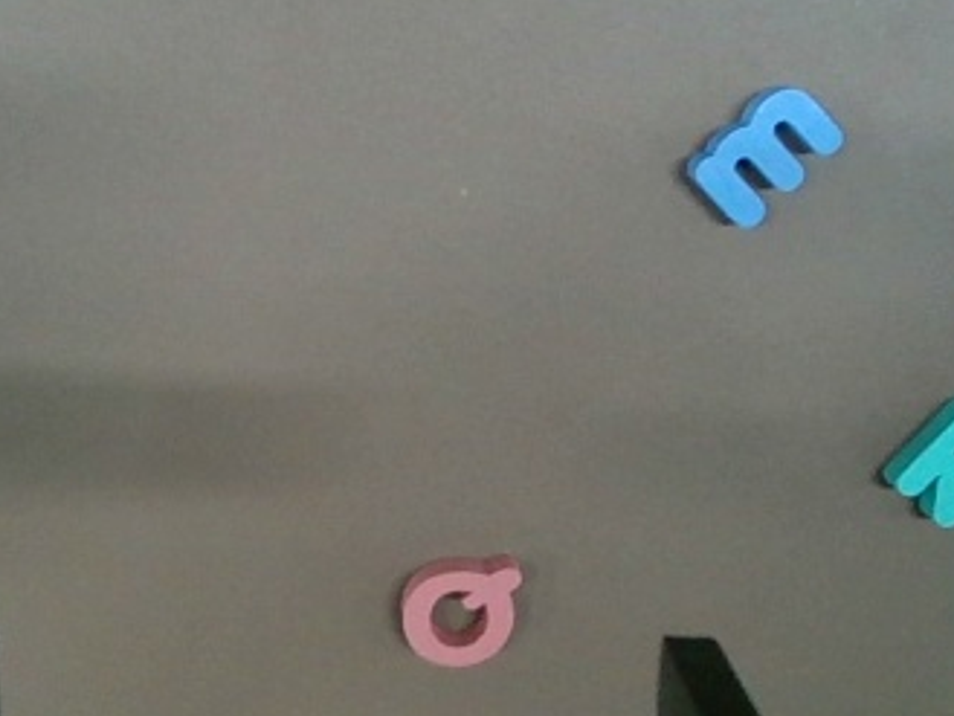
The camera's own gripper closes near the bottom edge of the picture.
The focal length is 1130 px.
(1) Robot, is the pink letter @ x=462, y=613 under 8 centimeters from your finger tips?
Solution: no
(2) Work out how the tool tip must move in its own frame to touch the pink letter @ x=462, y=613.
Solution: 2.9 centimeters right, 5.7 centimeters down, 16.8 centimeters forward
